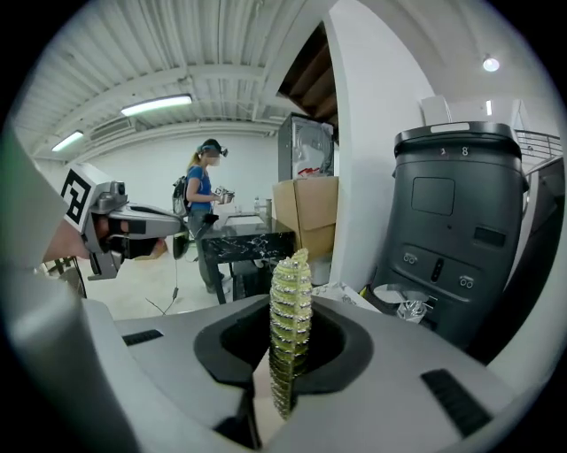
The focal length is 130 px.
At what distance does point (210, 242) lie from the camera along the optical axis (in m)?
0.640

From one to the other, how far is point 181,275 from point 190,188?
1.458m

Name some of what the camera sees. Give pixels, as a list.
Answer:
- yellow-green mesh scrubber [290, 327]

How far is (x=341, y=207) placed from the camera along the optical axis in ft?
2.282

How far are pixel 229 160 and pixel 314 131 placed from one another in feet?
7.381

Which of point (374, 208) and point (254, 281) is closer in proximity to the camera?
point (374, 208)

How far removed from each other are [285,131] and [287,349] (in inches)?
74.93

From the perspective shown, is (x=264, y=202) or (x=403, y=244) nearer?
(x=403, y=244)

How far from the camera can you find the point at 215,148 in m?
1.145

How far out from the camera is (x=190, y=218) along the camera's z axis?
3.847ft

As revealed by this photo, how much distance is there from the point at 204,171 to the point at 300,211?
1140 millimetres

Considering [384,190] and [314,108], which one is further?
[314,108]

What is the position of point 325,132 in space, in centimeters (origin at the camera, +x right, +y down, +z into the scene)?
(51.5, -124.1, 147.4)

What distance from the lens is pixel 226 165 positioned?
2.845m

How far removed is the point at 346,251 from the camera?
705 millimetres

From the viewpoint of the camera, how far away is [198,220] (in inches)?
46.21

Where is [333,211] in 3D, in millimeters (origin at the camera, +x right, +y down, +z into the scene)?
(271, -100, 732)

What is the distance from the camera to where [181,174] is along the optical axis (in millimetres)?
2540
